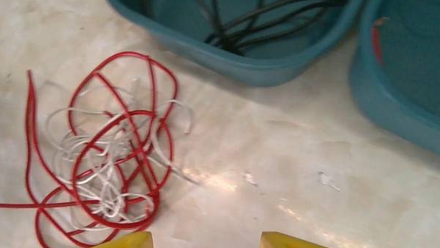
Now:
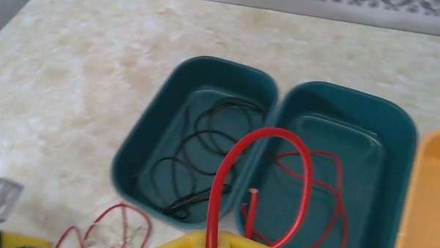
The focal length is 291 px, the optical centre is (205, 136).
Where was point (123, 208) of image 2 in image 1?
[129, 59]
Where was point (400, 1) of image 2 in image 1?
out of view
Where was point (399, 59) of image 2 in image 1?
out of view
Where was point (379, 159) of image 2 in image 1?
out of view
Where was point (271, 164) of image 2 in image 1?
out of view
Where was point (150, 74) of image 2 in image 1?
out of view
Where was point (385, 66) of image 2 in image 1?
out of view
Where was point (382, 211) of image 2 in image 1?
out of view
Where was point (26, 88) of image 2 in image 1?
out of view
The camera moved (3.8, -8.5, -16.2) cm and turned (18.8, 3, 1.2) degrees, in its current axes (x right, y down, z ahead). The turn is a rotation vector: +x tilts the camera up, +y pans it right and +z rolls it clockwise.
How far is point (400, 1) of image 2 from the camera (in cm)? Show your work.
In image 1: out of view, so can't triangulate
Depth ≈ 47.0 cm
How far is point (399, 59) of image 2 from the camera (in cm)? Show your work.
In image 1: out of view, so can't triangulate
Depth ≈ 47.7 cm
